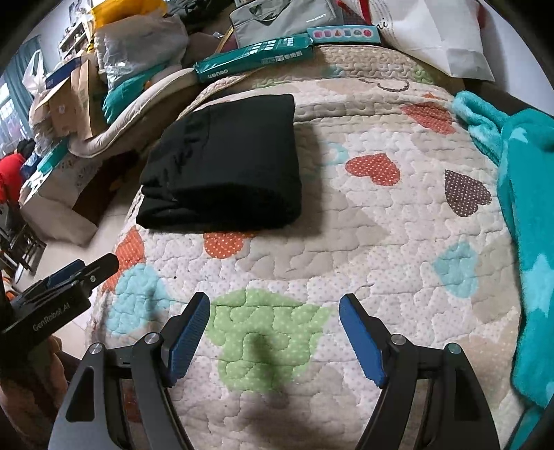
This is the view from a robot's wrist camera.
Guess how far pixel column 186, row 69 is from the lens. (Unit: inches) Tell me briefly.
The camera is separated from pixel column 186, row 69 by 17.1 in.
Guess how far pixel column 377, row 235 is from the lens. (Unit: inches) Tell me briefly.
The camera is separated from pixel column 377, row 235 by 6.7 in.
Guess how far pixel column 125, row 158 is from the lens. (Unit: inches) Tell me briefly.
The camera is separated from pixel column 125, row 158 by 40.3 in.
